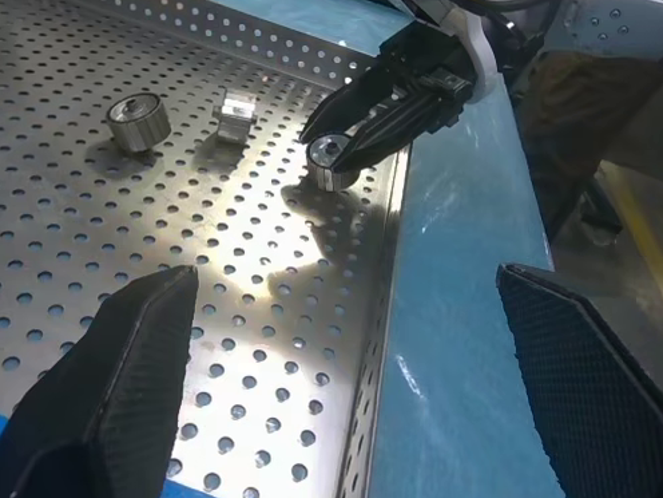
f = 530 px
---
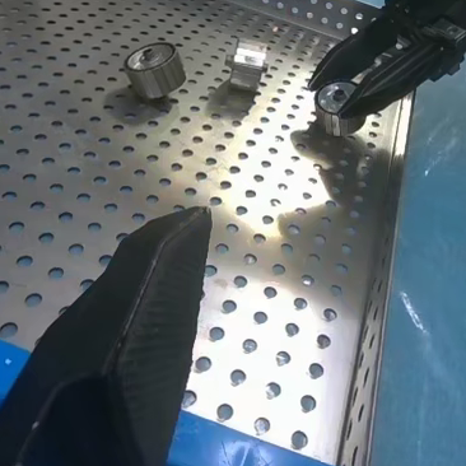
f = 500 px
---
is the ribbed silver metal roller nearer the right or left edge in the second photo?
Left.

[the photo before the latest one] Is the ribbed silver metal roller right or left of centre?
Left.

